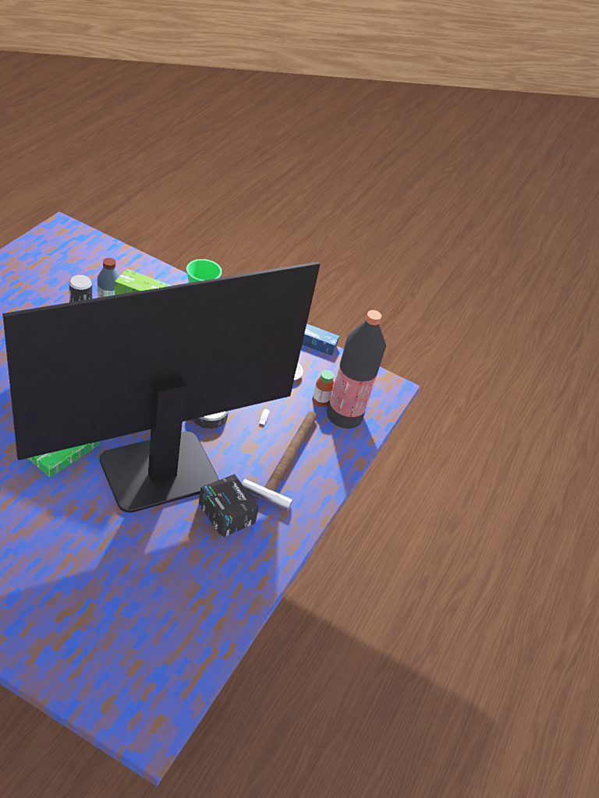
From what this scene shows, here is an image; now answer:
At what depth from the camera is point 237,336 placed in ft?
5.342

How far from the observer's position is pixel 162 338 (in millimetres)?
1544

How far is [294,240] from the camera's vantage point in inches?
145.68

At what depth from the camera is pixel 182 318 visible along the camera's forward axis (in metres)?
1.531

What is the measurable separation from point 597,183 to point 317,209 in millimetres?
1638

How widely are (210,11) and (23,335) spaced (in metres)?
3.667

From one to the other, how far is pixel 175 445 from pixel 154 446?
0.045 m

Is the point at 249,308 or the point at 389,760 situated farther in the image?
the point at 389,760

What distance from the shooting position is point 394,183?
4176 millimetres

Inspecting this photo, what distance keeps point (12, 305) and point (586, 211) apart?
3.142 metres

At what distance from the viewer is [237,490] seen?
1.751 meters

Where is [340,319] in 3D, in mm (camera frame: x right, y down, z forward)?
(161, -315, 3377)

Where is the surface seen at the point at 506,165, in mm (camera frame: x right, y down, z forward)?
(1085, -1224, 4496)

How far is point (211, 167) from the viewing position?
3999 mm

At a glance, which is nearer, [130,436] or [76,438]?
[76,438]

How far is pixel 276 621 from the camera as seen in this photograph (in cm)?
239.5

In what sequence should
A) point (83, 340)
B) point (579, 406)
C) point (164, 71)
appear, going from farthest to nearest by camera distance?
1. point (164, 71)
2. point (579, 406)
3. point (83, 340)
